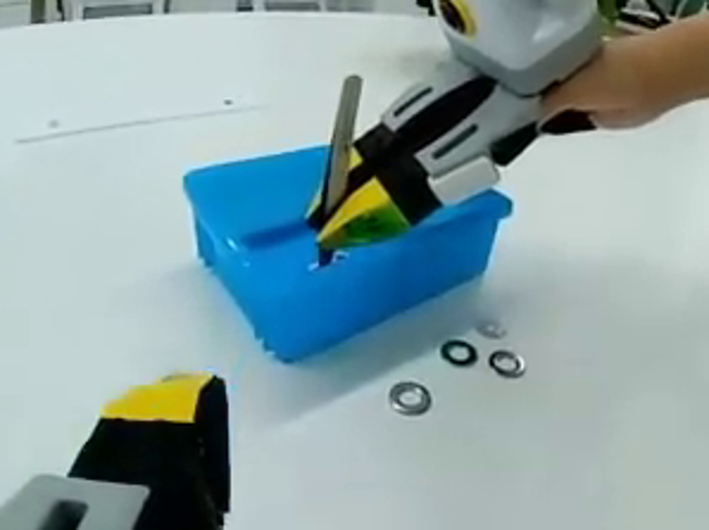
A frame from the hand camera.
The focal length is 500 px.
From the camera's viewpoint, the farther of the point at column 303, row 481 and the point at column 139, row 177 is the point at column 139, row 177.
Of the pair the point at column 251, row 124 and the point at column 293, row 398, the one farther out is the point at column 251, row 124.
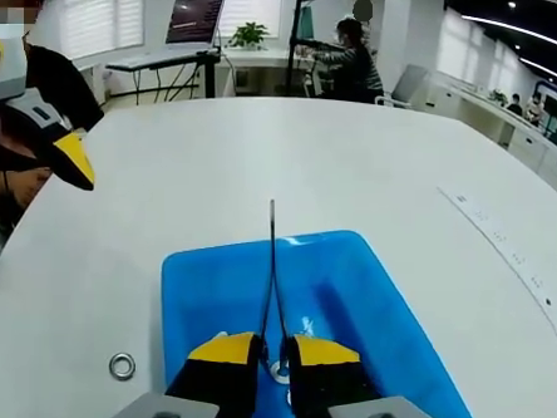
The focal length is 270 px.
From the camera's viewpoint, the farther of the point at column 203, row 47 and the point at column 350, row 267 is the point at column 203, row 47.
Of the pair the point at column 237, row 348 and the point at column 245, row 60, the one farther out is the point at column 245, row 60.
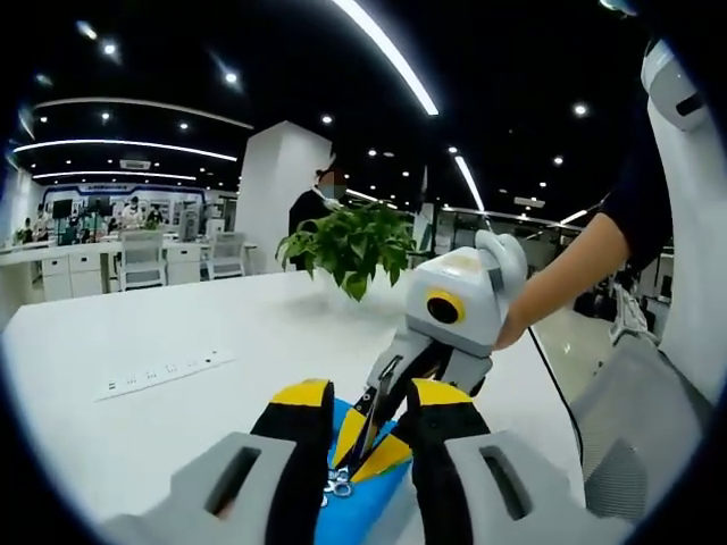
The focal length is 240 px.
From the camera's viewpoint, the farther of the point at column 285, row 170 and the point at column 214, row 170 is the point at column 214, row 170.
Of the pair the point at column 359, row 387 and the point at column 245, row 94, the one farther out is the point at column 245, row 94.
